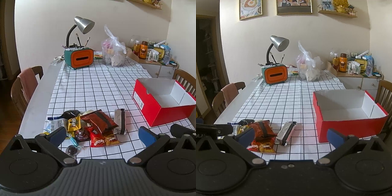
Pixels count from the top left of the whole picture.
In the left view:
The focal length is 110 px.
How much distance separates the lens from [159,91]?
1.941 ft

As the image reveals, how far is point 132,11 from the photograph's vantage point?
95.5 cm

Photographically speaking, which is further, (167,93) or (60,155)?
(167,93)

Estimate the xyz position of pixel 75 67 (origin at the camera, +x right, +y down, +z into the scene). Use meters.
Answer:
(-0.171, -0.229, 0.801)

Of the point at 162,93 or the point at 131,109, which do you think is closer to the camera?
the point at 131,109

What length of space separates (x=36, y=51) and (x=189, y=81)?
173.8cm

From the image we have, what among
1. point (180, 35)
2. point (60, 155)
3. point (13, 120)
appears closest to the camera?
point (60, 155)

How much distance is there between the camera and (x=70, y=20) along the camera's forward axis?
94.3cm

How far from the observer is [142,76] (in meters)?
0.801

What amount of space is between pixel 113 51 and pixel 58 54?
0.652 m

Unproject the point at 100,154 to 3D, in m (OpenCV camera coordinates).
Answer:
(0.006, 0.180, 0.331)

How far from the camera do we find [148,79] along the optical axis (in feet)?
1.756

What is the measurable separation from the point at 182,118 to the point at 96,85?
0.514m

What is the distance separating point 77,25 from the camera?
0.809m

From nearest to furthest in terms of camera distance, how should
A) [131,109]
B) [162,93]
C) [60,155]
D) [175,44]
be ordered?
[60,155] < [131,109] < [162,93] < [175,44]

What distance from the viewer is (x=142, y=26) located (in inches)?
42.50

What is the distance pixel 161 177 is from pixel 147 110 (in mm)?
441

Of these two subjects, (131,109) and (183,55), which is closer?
(131,109)

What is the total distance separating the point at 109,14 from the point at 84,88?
0.928m

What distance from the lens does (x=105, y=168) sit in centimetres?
5.2

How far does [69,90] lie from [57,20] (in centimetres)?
87.0

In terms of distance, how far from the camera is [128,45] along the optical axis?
119.6 centimetres

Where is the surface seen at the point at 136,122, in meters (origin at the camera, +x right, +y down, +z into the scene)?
(0.158, 0.102, 0.444)
